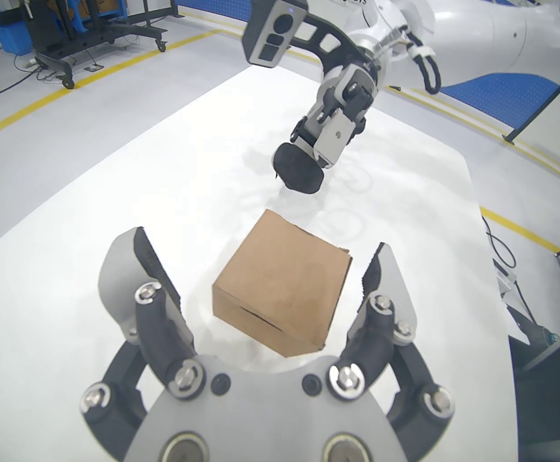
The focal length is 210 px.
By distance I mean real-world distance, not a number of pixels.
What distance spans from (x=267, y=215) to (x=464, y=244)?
36.7 centimetres

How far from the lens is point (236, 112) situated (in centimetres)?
39.7

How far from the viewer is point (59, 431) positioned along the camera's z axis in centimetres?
11.9

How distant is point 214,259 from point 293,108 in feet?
1.270

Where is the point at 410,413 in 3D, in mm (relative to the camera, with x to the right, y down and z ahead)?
(41, 57, 63)

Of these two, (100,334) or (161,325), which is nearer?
(161,325)

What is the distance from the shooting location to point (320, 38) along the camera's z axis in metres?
0.216

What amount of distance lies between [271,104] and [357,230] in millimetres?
323

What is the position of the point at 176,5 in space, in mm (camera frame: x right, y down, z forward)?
(-1364, -2994, 2556)

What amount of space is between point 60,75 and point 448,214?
7.710 feet

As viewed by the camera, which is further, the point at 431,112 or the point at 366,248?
the point at 431,112

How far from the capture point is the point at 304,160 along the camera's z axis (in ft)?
0.727

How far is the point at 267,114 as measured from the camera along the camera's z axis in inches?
16.46

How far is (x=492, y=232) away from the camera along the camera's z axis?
140.2 centimetres

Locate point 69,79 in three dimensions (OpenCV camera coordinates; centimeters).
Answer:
(-144.2, -104.6, 127.0)

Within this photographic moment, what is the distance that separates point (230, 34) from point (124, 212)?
3.385 meters

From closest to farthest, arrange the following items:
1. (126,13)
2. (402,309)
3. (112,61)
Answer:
(402,309) < (112,61) < (126,13)

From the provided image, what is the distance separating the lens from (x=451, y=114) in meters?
2.432

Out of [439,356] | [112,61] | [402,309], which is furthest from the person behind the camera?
[112,61]

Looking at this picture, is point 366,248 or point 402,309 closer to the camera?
point 402,309

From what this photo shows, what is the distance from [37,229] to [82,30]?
2.499m

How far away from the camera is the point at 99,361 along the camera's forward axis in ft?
0.501

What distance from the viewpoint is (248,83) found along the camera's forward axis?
0.471m
